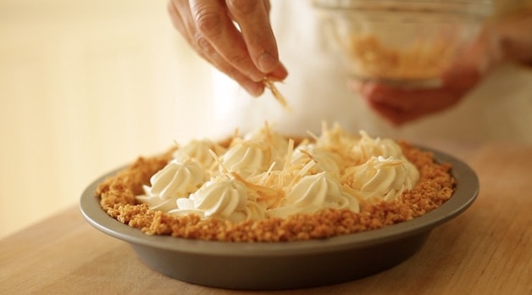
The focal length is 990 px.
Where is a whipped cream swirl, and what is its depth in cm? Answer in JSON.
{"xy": [221, 202], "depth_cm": 62.1}
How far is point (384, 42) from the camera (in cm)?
91.2
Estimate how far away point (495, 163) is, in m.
0.89
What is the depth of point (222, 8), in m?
0.67
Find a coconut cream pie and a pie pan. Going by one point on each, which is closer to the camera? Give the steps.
Coconut cream pie: pixel (277, 187), depth ≈ 66.0 cm
Pie pan: pixel (286, 253), depth ≈ 57.0 cm
Compare the depths: 57.0 < 66.0
Closer: pie pan
